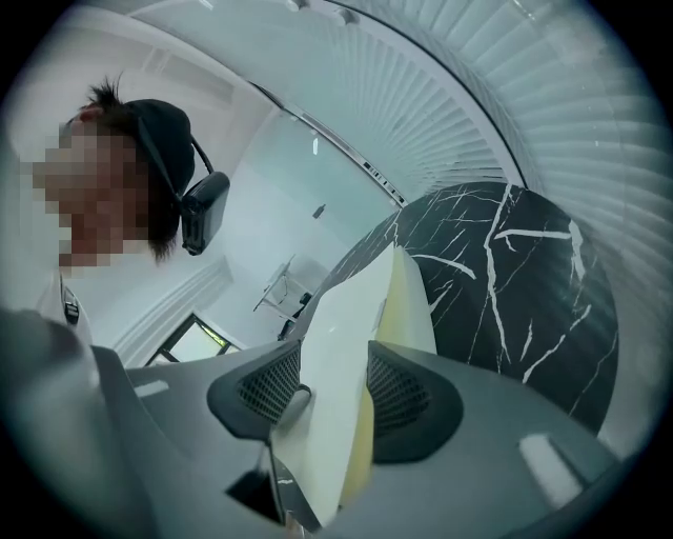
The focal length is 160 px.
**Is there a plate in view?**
no

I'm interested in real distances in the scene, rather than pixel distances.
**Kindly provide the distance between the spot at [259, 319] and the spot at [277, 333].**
about 0.49 meters

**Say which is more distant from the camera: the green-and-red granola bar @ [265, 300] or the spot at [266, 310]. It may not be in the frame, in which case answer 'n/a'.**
n/a

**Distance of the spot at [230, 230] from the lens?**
about 2.58 meters

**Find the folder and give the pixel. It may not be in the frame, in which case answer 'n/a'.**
[405, 306]

